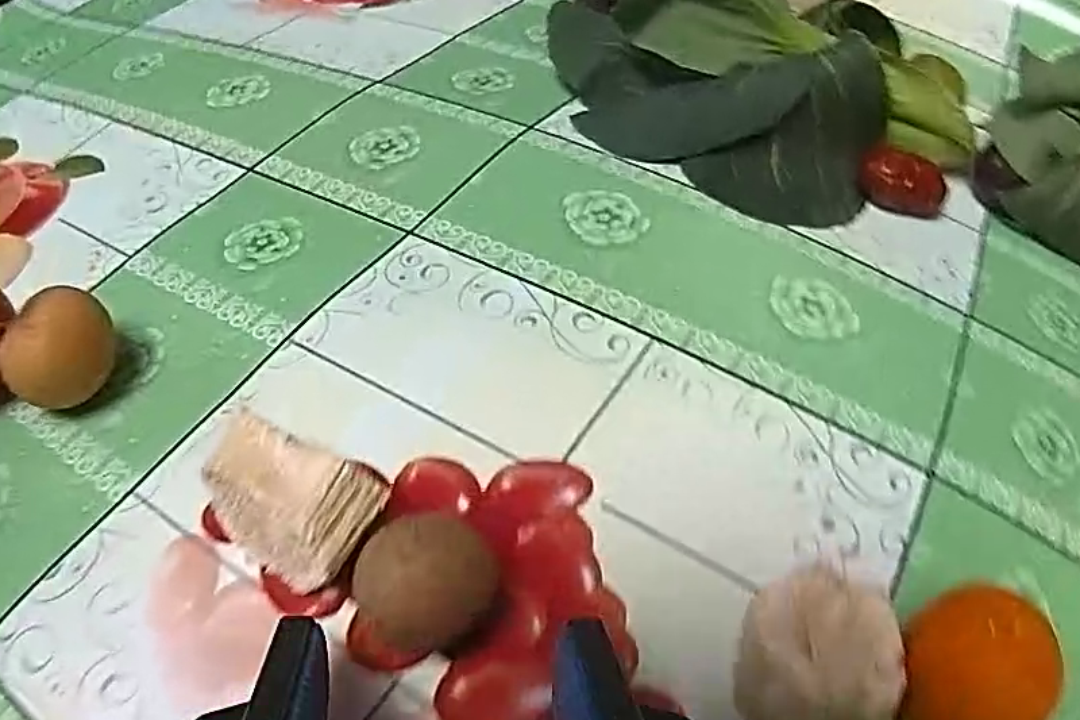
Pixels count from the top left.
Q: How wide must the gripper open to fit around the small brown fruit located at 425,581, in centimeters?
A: Approx. 2.2 cm
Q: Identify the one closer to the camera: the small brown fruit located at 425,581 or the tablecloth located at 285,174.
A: The small brown fruit
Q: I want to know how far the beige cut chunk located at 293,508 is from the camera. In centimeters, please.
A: Approx. 13.0 cm
